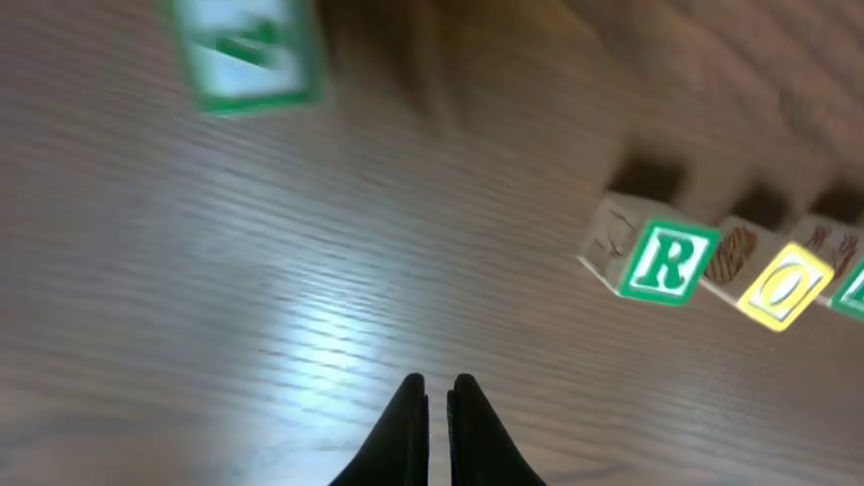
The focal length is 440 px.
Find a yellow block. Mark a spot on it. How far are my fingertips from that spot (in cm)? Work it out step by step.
Where the fingertips would meet: at (430, 398), depth ≈ 9.5 cm
Yellow block: at (797, 276), depth ≈ 16.1 cm
Forward = object depth − fingertip depth = 16.1 − 9.5 = 6.6 cm
Right of the fingertips ≈ 13.6 cm
Down from the fingertips ≈ -2.2 cm
Straight-line distance = √(forward² + right² + down²) = √(6.6² + 13.6² + (-2.2)²) = 15.3 cm
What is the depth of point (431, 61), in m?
0.140
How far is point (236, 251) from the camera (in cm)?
15.4
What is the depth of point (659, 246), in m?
0.145
